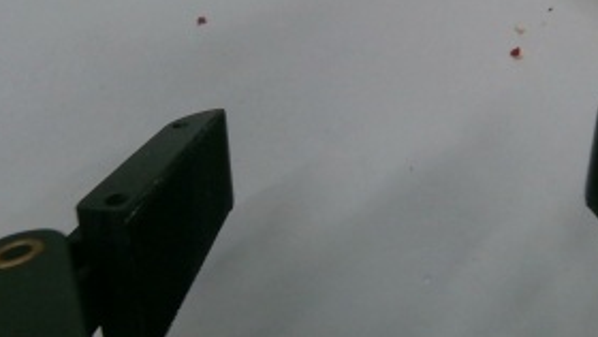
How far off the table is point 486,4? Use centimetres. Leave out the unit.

0.0

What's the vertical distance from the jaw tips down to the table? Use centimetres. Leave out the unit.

1.7

